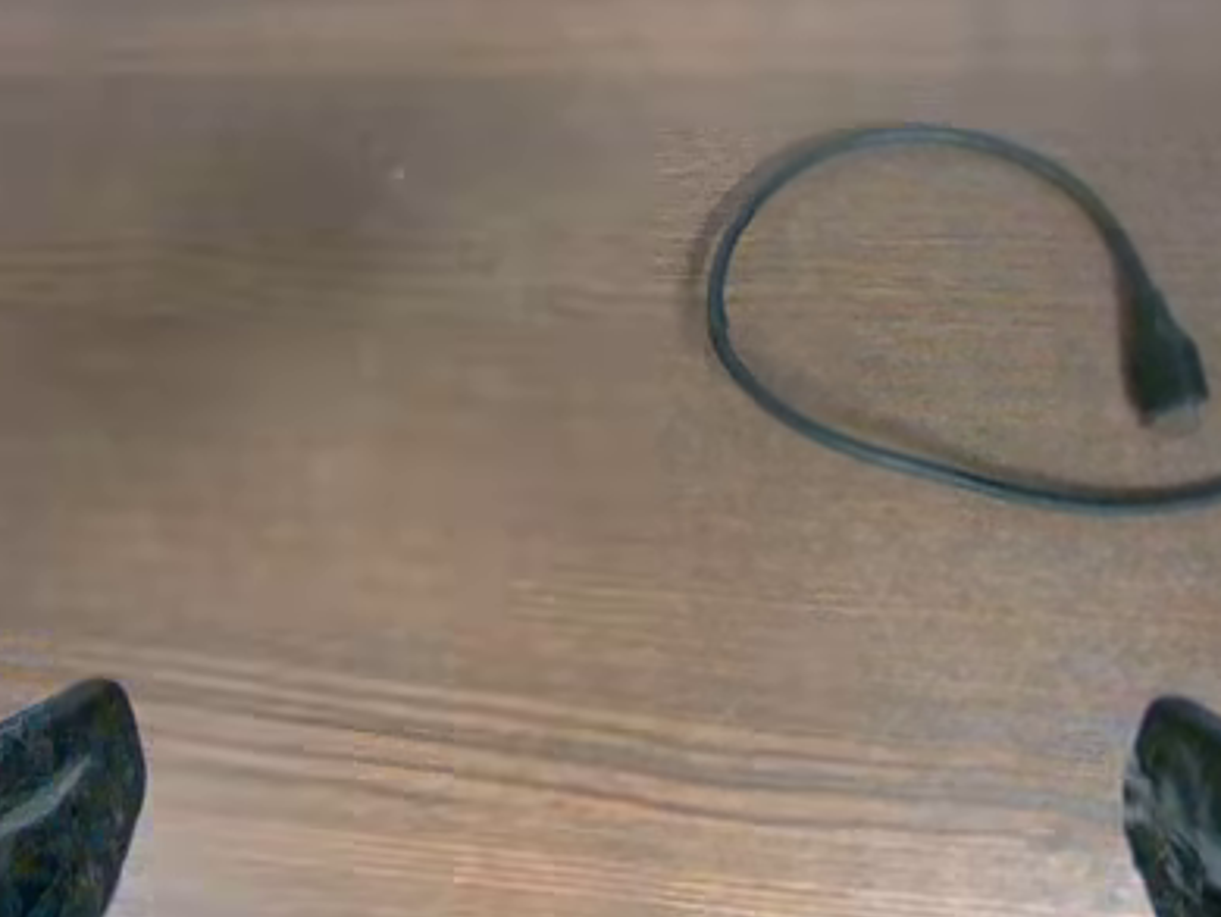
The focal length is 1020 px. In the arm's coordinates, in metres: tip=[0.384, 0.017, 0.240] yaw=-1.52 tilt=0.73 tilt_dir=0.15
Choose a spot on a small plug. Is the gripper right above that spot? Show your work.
Small plug: pixel (1166, 377)
Where the gripper would land: (717, 719)
Gap right in the image ≈ 0.155 m
Gap up in the image ≈ 0.111 m
Image right, in the arm's axes = (cos(yaw), sin(yaw)) = (cos(-1.52), sin(-1.52)) = (0.051, -0.999)
Image up, in the arm's axes = (-sin(yaw), cos(yaw)) = (0.999, 0.051)
Move = gap right * image right + gap up * image up = 0.155 * (0.051, -0.999) + 0.111 * (0.999, 0.051) = (0.119, -0.149) m
Target = tip + move = (0.384, 0.017) + (0.119, -0.149) = (0.503, -0.132) m
Length of the move = sqrt(0.119^2 + (-0.149)^2) = 0.191 m
Lined up (within 0.02 m)? 0.191 >= 0.02, so no
